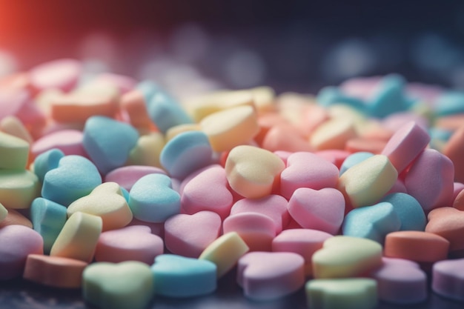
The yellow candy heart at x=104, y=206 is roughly 14 mm across.
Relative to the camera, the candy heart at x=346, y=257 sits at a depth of 186 mm.
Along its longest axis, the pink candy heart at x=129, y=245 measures 15 mm.
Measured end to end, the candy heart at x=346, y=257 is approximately 15 mm.
